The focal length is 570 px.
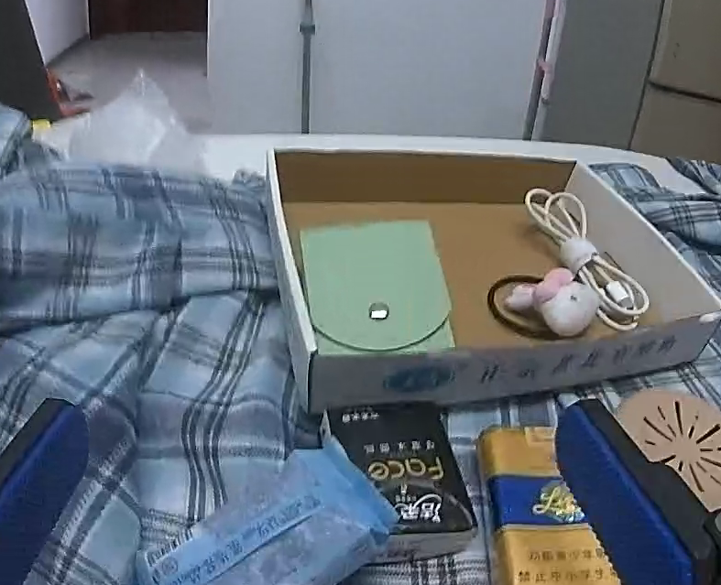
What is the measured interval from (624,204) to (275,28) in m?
1.17

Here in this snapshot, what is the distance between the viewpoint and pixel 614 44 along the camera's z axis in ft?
3.65

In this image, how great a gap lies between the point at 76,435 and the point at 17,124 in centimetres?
36.6

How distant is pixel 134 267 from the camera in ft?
0.87

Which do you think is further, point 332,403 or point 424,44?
point 424,44

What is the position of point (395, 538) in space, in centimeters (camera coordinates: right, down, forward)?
(1.3, 8.4, 18.0)

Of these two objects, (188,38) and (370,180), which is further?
(188,38)

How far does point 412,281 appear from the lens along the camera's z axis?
281 mm

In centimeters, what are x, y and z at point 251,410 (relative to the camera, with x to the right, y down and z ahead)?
(-4.4, 4.9, 22.4)

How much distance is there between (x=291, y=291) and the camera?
9.50 inches

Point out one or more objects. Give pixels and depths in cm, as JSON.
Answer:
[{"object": "shallow open cardboard box", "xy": [507, 369], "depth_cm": 24.3}, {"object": "pink-and-white plush charm", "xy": [553, 305], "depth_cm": 28.8}, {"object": "crumpled blue-and-white plaid shirt", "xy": [67, 300], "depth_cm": 24.5}, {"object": "light-blue tissue packet", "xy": [255, 543], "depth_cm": 15.4}, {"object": "black cigarette pack", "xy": [407, 470], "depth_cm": 20.2}, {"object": "mint-green snap pouch", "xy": [375, 287], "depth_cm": 27.8}]

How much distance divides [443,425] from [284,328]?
9.7 centimetres

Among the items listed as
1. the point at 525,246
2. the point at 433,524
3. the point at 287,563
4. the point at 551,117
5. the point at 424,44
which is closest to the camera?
the point at 287,563

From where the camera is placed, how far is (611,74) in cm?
114.5

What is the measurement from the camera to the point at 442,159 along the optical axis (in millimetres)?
379

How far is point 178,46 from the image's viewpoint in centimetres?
337.1

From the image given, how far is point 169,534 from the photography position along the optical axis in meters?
0.19

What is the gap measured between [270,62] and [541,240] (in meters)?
1.16
